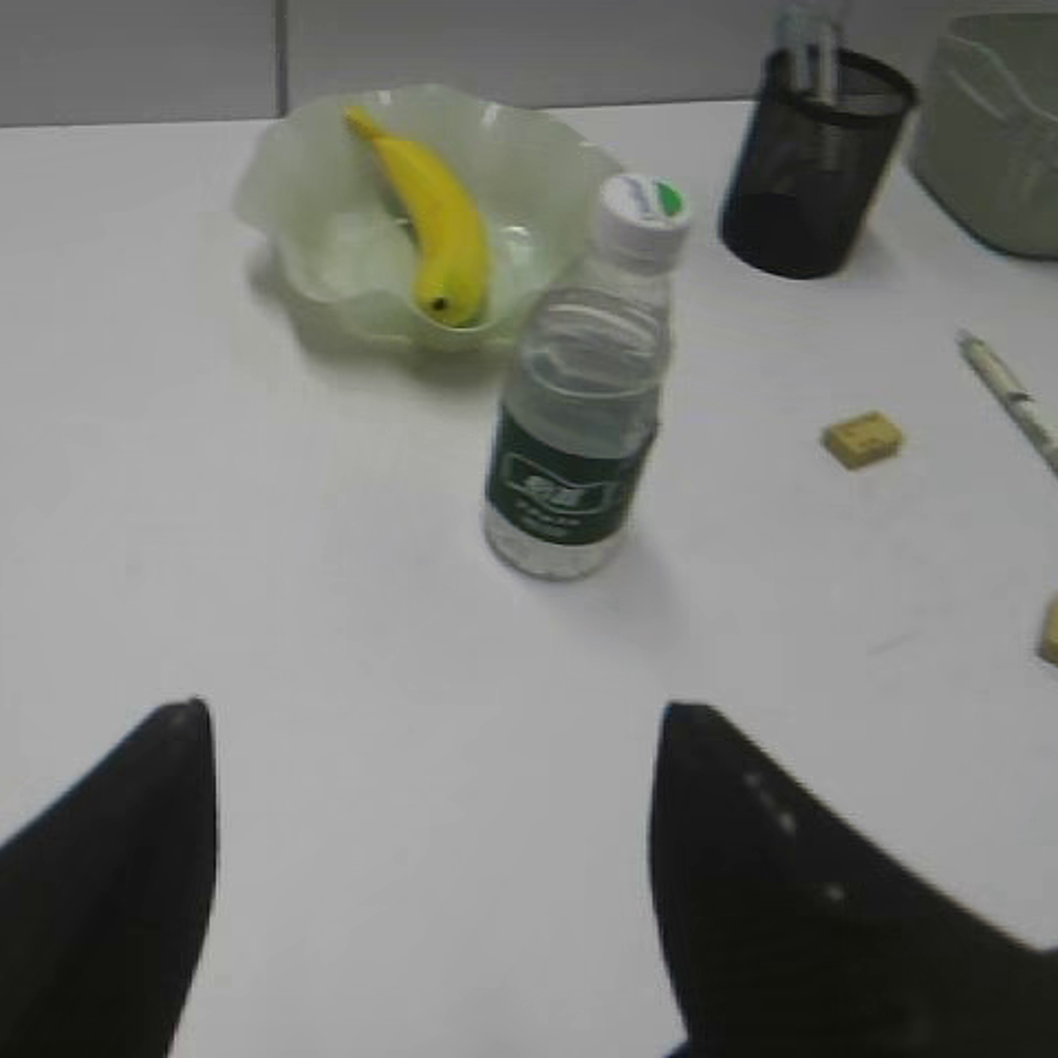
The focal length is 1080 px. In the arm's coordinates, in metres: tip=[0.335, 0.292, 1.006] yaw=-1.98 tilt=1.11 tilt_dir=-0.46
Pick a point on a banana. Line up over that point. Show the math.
Banana: pixel (455, 258)
Spot straight below the gripper: below the image
Offset right in the image ≈ 0.040 m
Offset up in the image ≈ 0.377 m
Image right, in the arm's axes = (cos(yaw), sin(yaw)) = (cos(-1.98), sin(-1.98)) = (-0.398, -0.917)
Image up, in the arm's axes = (-sin(yaw), cos(yaw)) = (0.917, -0.398)
Move = offset right * image right + offset up * image up = 0.040 * (-0.398, -0.917) + 0.377 * (0.917, -0.398) = (0.330, -0.187) m
Target = tip + move = (0.335, 0.292) + (0.330, -0.187) = (0.665, 0.105) m
Distance to move = sqrt(0.330^2 + (-0.187)^2) = 0.379 m
Lined up before the move (within 0.02 m)? 0.379 >= 0.02, so no
